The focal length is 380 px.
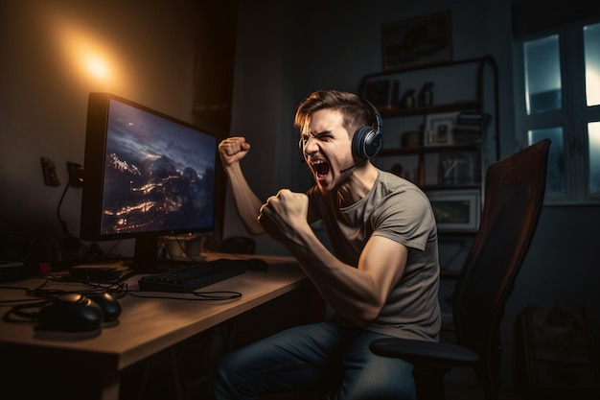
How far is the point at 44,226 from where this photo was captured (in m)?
1.60

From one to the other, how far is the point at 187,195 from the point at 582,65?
9.76 ft

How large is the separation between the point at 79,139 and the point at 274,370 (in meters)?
1.43

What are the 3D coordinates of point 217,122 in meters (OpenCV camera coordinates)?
(-0.67, -0.63, 3.04)

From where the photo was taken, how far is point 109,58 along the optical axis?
198 cm

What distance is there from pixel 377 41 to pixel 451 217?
5.42ft

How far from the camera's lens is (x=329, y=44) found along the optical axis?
3463mm

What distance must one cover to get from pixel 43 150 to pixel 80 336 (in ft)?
4.33

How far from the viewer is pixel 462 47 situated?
2930mm

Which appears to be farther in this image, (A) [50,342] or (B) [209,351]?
(B) [209,351]

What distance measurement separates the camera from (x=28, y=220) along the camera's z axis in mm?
1533

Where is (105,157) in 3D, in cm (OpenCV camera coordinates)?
(-51, -11, 100)

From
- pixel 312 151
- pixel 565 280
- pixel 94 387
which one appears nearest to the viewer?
pixel 94 387

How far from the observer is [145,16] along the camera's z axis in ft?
7.45

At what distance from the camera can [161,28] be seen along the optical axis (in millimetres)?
2432

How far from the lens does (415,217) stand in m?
1.01

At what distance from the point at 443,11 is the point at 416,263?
2698 millimetres

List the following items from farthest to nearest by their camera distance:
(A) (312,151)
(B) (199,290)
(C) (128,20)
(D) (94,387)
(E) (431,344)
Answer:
(C) (128,20), (A) (312,151), (B) (199,290), (E) (431,344), (D) (94,387)

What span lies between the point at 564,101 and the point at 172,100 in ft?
9.26

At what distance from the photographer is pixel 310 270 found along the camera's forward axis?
0.83 m

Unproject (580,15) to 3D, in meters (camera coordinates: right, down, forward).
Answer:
(2.00, -1.31, 2.67)

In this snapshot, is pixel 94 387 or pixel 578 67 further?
pixel 578 67

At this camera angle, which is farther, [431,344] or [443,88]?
[443,88]
